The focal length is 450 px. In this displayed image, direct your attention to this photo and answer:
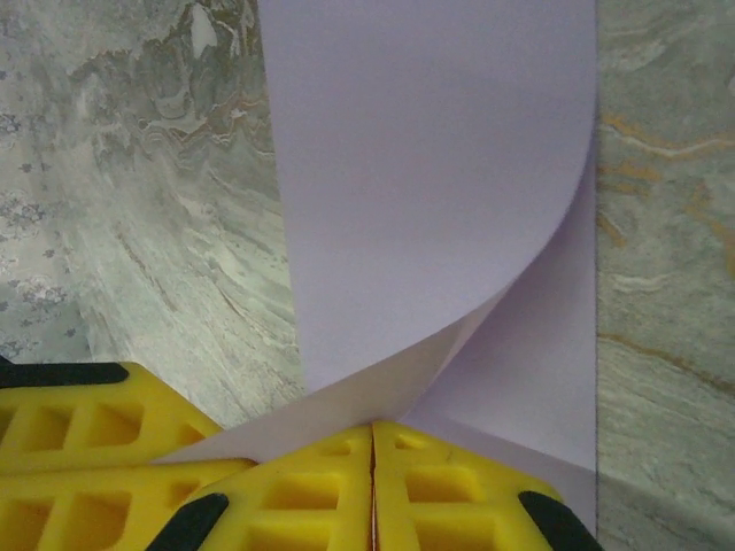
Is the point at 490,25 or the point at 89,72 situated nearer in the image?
the point at 490,25

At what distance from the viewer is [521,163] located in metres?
0.086

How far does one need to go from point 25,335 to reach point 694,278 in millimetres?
740

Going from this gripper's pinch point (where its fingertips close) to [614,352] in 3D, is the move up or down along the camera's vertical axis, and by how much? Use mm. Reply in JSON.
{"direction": "up", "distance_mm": 21}

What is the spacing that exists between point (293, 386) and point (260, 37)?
126mm

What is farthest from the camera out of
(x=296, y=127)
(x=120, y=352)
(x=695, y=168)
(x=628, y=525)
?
(x=120, y=352)

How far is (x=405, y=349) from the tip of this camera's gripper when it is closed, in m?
0.028

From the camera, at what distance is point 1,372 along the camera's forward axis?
9.9 cm

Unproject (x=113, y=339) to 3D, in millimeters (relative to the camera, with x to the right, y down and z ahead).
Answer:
(-266, 66, 462)

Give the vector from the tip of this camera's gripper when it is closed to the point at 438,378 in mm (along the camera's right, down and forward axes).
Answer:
(17, -9, 22)

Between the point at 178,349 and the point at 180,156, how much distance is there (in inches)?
5.32

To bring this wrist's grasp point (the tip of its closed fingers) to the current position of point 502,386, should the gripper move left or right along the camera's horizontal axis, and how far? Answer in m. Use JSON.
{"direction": "right", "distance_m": 0.029}

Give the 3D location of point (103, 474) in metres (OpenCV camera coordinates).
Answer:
(-0.051, 0.038, 0.085)

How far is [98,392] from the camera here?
98 mm

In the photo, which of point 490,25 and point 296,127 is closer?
point 490,25

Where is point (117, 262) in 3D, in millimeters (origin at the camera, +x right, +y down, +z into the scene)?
(-206, -11, 366)

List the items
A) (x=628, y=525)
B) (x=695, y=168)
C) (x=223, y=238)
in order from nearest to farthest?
(x=695, y=168), (x=628, y=525), (x=223, y=238)

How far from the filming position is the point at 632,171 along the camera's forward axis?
72 mm

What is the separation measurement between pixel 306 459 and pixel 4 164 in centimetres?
69.8

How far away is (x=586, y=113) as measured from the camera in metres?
0.076

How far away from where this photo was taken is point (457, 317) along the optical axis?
0.107 meters

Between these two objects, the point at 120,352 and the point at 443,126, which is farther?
the point at 120,352

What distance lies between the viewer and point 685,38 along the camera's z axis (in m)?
0.064

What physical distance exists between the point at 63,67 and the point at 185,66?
241 millimetres

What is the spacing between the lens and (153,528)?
8.0cm

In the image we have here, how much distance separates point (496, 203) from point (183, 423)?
0.081 m

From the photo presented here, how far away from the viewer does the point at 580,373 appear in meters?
0.087
